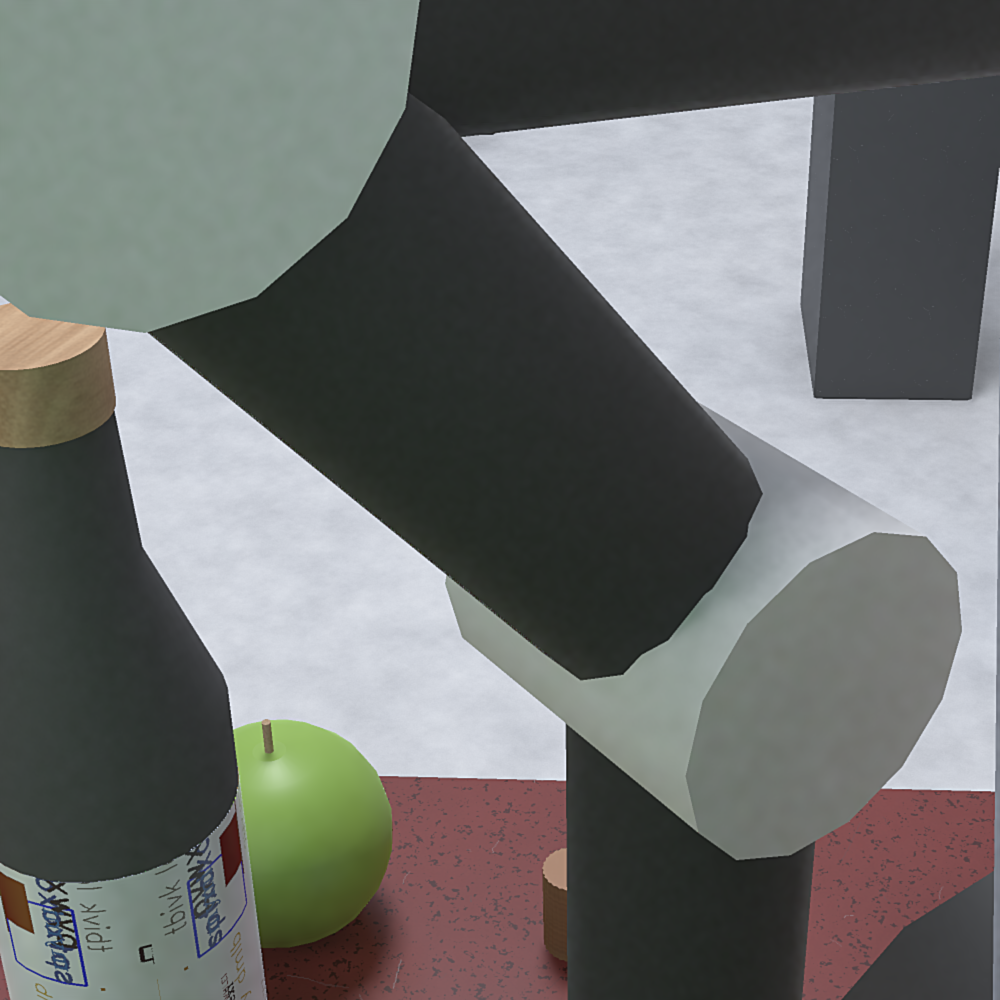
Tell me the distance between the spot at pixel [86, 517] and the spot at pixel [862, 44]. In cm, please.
17.4 cm.
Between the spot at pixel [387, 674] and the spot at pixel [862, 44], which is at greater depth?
The spot at pixel [387, 674].
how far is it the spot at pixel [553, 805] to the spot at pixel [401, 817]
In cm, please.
4.7 cm.
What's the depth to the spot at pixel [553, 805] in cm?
60.4 cm.
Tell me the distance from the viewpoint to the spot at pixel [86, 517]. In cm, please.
38.5 cm.
